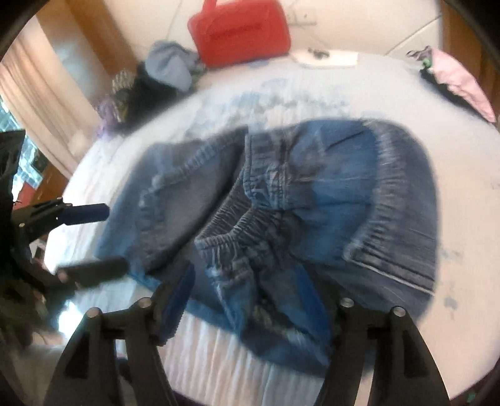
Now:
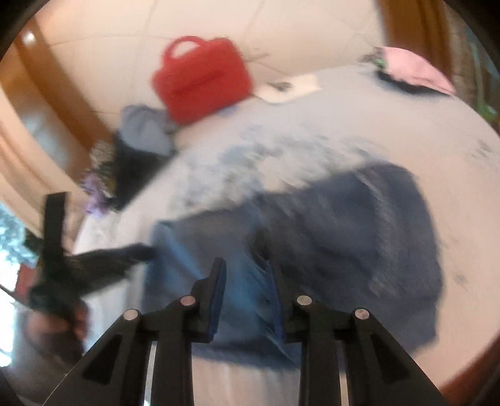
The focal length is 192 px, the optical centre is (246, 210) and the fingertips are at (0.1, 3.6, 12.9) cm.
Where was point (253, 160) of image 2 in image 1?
[264, 106]
